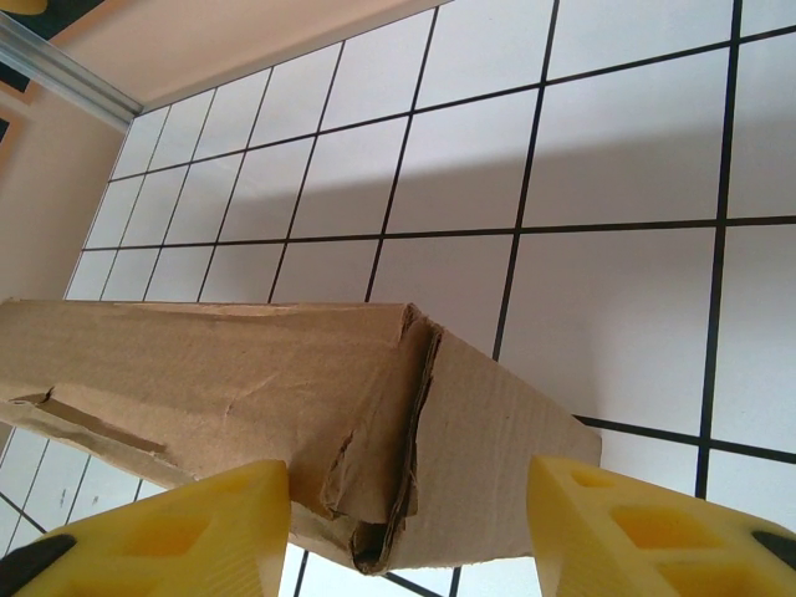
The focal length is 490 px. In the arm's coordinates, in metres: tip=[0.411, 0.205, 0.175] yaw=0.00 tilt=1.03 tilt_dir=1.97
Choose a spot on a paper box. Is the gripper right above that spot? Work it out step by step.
Paper box: at (407, 438)
Where the gripper would land: (512, 498)
Gap right in the image ≈ -0.005 m
Gap up in the image ≈ 0.010 m
Image right, in the arm's axes = (cos(yaw), sin(yaw)) = (cos(0.00), sin(0.00)) = (1.000, 0.000)
Image up, in the arm's axes = (-sin(yaw), cos(yaw)) = (0.000, 1.000)
Move = gap right × image right + gap up × image up = -0.005 × (1.000, 0.000) + 0.010 × (0.000, 1.000) = (-0.005, 0.010) m
Goal = tip + move = (0.411, 0.205) + (-0.005, 0.010) = (0.406, 0.215) m
Length of the move = √((-0.005)² + 0.010²) = 0.011 m
Lined up (within 0.02 m)? 0.011 < 0.02, so yes
